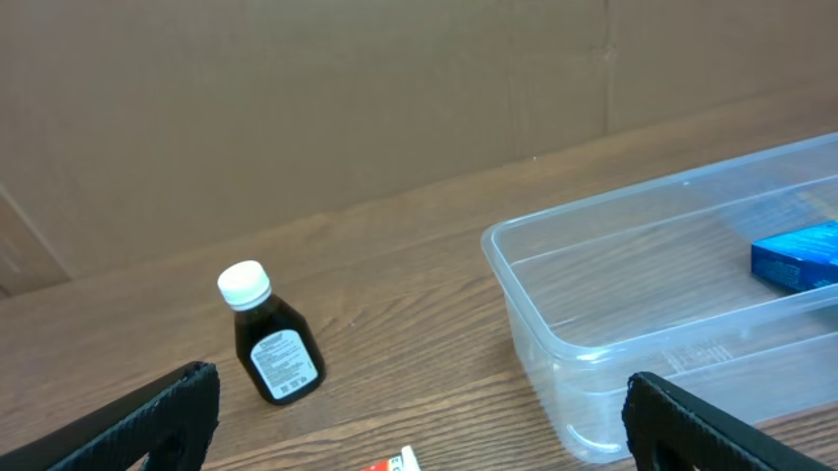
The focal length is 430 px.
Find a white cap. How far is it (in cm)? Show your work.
Pixel: (242, 280)
Opposite edges: (223, 296), (266, 274)
Apparent size = sqrt((266 - 223)^2 + (296 - 274)^2) = 48 px
Physical size: about 3.0 cm
Depth = focal length * physical size / apparent size = 430 * 3.0 / 48 = 26.9 cm
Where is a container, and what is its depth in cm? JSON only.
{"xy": [638, 296], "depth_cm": 33.7}
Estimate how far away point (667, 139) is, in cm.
56.8
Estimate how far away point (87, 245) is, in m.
0.577
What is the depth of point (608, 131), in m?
0.634
